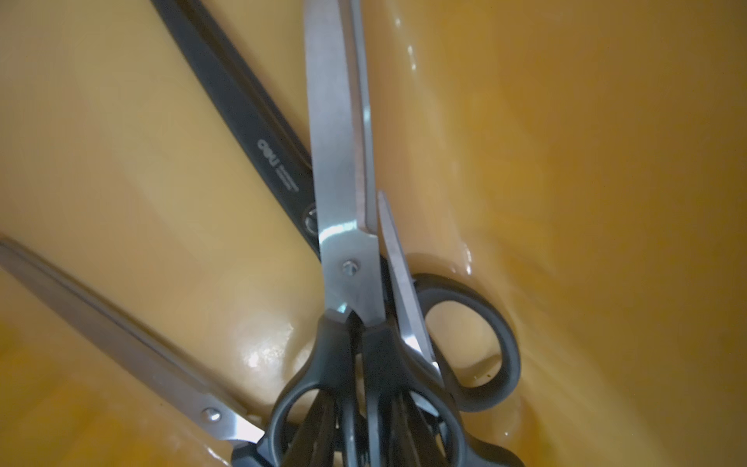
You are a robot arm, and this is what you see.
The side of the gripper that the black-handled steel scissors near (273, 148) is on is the left.
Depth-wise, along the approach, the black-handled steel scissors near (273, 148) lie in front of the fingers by 1.1 cm.
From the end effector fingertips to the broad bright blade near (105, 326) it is 9.1 cm.
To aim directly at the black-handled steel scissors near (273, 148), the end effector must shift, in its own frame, up.
